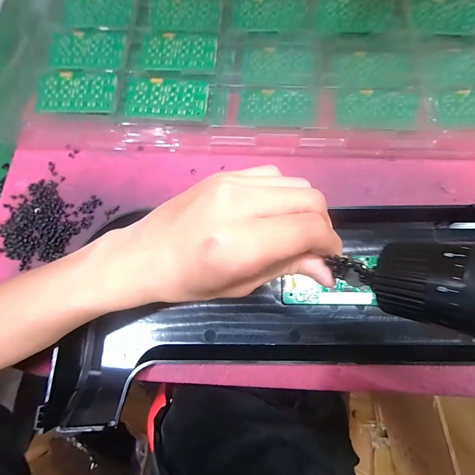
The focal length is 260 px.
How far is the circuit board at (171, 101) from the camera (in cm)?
29.9
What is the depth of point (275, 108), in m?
0.31
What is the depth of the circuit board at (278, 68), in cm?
33.0
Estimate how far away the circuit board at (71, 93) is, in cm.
30.2
